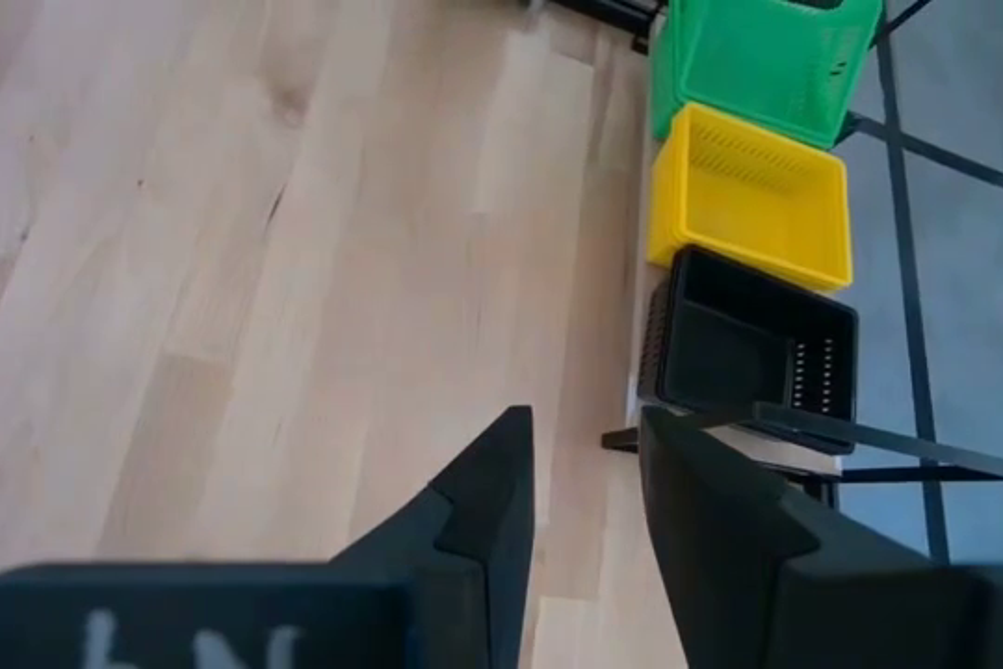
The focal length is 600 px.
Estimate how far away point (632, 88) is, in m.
0.602
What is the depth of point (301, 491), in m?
0.401
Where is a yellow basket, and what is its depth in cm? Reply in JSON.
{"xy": [749, 188], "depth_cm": 52.8}
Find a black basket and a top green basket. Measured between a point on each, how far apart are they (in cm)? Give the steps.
Black basket: pixel (749, 341), depth ≈ 49.5 cm
Top green basket: pixel (753, 56), depth ≈ 53.1 cm
Gap in the image plane ≈ 25.2 cm
Depth gap = 53.1 − 49.5 = 3.6 cm
Distance = √(gap in the image plane² + depth gap²) = √(25.2² + 3.6²) = 25.5 cm
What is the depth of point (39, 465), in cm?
35.6
